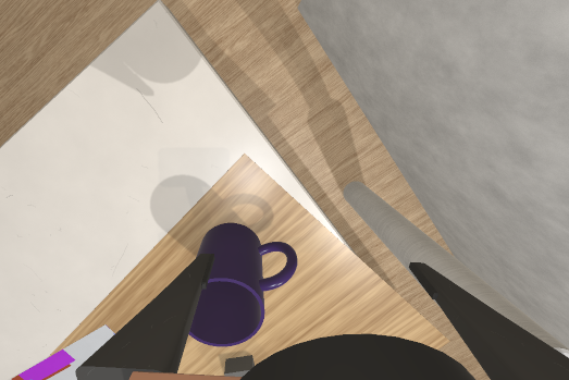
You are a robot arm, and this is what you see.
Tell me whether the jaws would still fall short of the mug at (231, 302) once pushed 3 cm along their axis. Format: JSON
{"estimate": true}

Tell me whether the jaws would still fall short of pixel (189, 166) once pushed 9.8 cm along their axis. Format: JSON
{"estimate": true}

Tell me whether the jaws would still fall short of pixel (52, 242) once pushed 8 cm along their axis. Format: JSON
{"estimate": true}

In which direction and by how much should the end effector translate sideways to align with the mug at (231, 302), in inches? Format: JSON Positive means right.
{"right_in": -2.4}

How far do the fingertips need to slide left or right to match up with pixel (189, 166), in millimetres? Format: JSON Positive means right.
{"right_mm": -106}

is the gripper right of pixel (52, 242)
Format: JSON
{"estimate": true}

